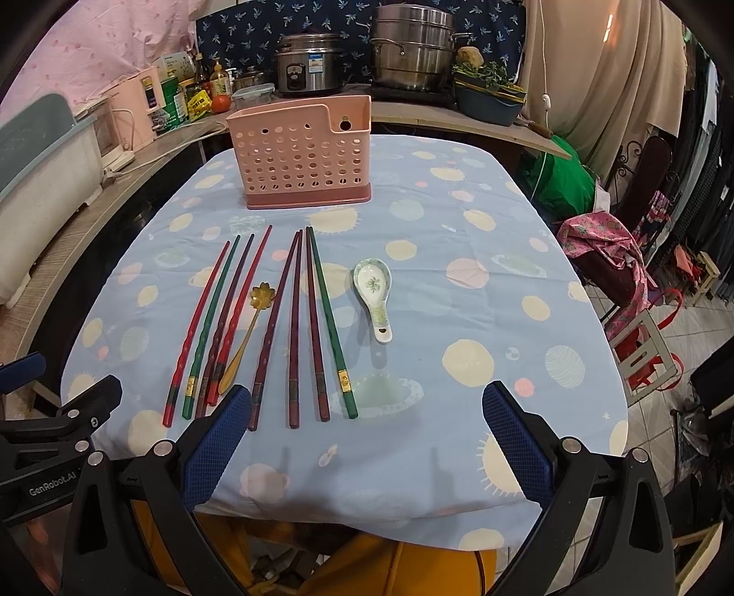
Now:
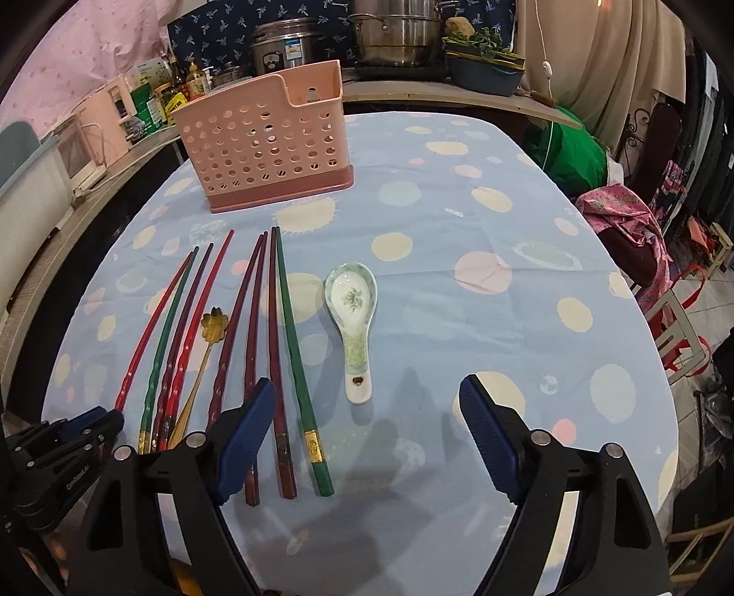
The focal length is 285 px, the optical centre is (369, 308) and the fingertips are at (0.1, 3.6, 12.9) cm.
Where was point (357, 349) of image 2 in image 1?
[379, 314]
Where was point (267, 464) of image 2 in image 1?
[307, 395]
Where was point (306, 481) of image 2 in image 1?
[336, 407]
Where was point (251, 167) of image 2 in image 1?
[291, 175]
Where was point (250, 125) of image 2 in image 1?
[295, 142]
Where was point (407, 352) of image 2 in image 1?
[410, 322]
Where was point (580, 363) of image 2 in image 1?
[538, 342]
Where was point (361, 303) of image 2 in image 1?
[379, 287]
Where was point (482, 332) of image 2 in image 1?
[464, 313]
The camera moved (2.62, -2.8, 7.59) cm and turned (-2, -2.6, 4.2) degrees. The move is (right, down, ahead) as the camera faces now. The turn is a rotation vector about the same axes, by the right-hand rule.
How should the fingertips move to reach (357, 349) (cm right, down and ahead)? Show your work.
Match in image 1: (379, 314)
Lens distortion: small
Without the rotation = (379, 314) rotated by (2, 2.6, -4.2) degrees = (392, 303)
Disparity in y = 303 - 349 = -46 px
Pixels from centre = 303 - 308 = -5 px
Depth = (focal length * move down - pixels from centre * move ahead) / disparity = (285 * (-2.8) - (-5) * 7.59) / (-46) = (-798 - (-37.95)) / (-46) = -760.05 / (-46) = 16.5 cm
Right of the camera = (x - centre x) * depth / focal length = (357 - 369) * 16.5 / 285 = -0.7 cm
Down from the camera = (y - centre y) * depth / focal length = (349 - 308) * 16.5 / 285 = 2.4 cm
Offset = (right, down, depth) - fingertips = (-0.7, 2.4, 16.5) - (0.1, 3.6, 12.9) = (-0.8, -1.2, 3.6) cm
Would closing now pinch that exact spot? no
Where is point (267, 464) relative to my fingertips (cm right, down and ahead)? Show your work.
Match in image 1: (307, 395)
Lens distortion: too large to triangulate
Depth ~ 14.4 cm
Right of the camera ~ -6.1 cm
Down from the camera ~ 9.4 cm
Offset = (right, down, depth) - fingertips = (-6.1, 9.4, 14.4) - (0.1, 3.6, 12.9) = (-6.2, 5.8, 1.5) cm
Would closing now pinch that exact spot? no
